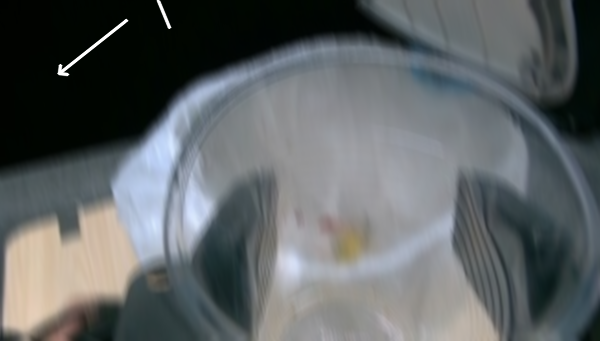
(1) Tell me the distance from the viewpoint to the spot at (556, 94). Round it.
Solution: 8 inches.
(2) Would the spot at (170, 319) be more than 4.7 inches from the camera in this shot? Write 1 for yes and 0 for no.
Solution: 0
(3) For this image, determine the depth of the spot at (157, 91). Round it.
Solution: 49 inches.
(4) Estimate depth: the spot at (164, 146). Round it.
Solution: 9 inches.
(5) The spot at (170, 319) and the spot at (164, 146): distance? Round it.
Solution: 7 inches.
